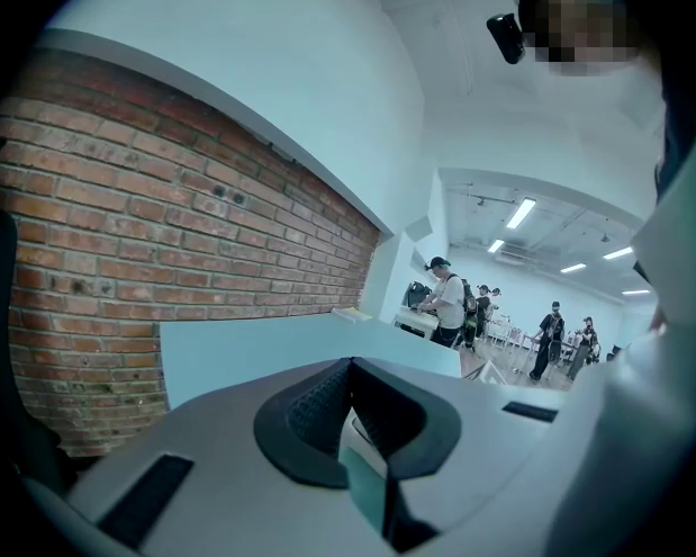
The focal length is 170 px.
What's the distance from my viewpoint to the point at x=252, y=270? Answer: Around 0.606 m
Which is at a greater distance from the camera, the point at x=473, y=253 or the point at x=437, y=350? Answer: The point at x=473, y=253
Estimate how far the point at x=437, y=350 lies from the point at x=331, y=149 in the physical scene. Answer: Around 1.147 m
